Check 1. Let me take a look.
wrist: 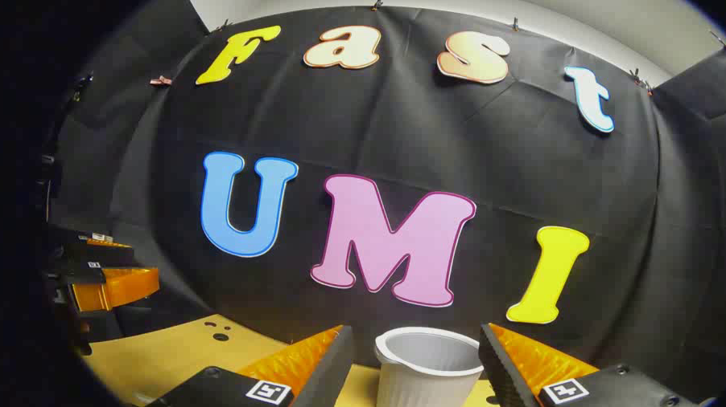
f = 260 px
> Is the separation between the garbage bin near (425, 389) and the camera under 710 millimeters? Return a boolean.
true
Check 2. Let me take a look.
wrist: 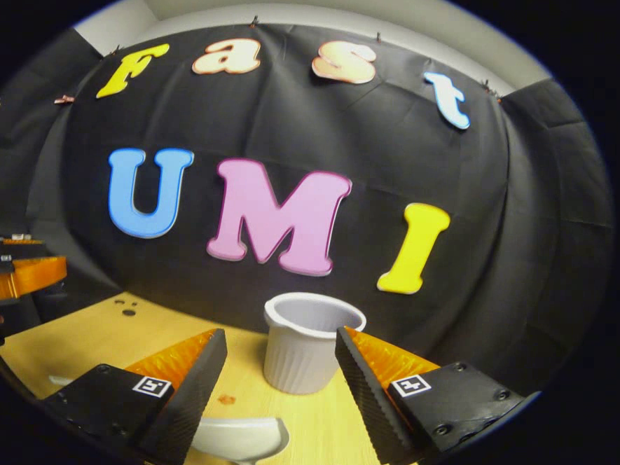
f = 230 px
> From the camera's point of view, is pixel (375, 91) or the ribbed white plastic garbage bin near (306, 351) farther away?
pixel (375, 91)
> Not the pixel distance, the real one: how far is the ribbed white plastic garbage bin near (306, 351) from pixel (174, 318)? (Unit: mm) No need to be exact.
approx. 554 millimeters
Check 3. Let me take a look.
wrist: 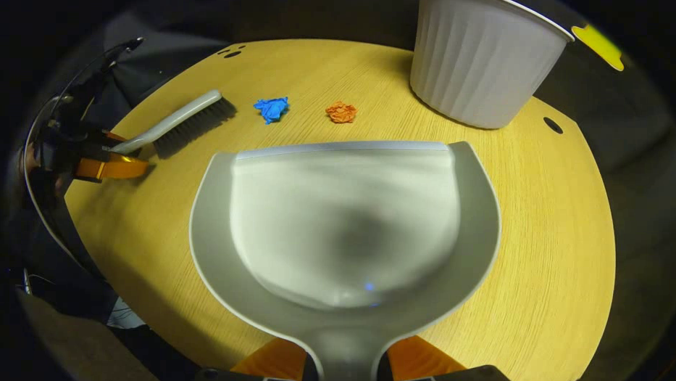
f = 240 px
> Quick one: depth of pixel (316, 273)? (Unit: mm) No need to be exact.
approx. 151 millimeters
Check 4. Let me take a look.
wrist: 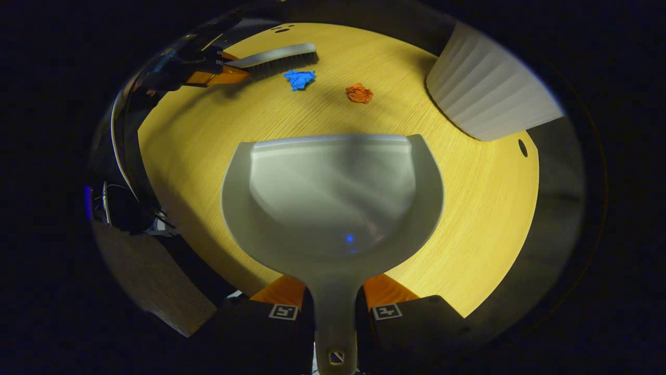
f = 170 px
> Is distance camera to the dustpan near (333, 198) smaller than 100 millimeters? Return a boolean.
false
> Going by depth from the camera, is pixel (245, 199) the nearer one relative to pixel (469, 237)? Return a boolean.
true
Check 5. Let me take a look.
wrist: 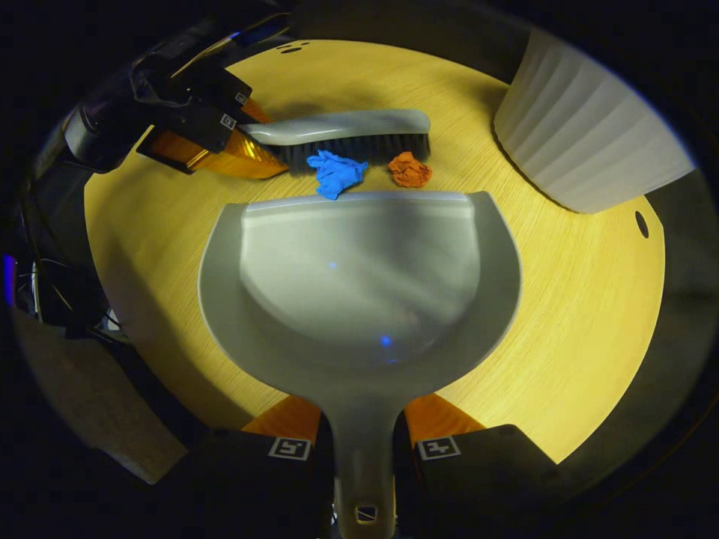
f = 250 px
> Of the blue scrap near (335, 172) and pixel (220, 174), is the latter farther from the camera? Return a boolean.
true
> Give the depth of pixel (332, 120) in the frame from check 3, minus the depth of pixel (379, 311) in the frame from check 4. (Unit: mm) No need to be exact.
237 millimeters
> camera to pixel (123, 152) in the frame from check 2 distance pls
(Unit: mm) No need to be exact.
approx. 512 millimeters
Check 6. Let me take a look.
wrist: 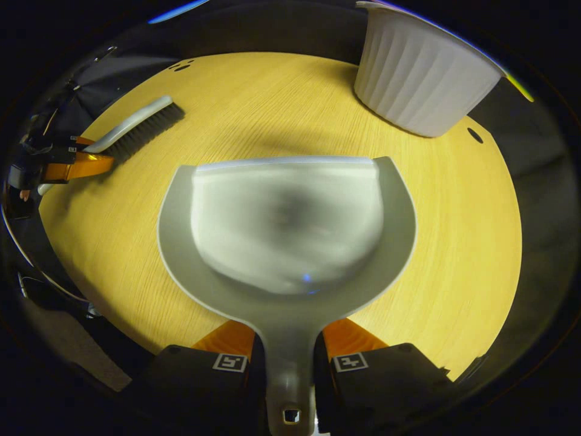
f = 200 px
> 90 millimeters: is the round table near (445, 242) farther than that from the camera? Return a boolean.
true
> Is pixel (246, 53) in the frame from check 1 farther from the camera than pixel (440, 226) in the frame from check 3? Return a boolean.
true
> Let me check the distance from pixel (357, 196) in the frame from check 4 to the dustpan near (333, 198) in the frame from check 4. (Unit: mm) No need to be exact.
approx. 24 millimeters
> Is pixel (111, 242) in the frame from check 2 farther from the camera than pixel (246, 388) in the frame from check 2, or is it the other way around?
pixel (111, 242) in the frame from check 2
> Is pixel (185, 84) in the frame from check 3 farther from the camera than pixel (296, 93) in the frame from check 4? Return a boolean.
true
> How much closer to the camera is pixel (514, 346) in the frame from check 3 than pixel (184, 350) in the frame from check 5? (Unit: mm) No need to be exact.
59 millimeters
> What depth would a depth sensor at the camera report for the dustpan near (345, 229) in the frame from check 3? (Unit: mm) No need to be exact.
approx. 163 millimeters
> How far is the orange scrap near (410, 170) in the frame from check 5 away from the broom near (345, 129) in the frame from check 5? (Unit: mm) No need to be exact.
approx. 70 millimeters
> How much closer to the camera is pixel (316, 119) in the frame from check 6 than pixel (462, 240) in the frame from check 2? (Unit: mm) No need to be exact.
434 millimeters
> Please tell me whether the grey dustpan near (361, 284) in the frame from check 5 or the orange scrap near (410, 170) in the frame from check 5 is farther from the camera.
the orange scrap
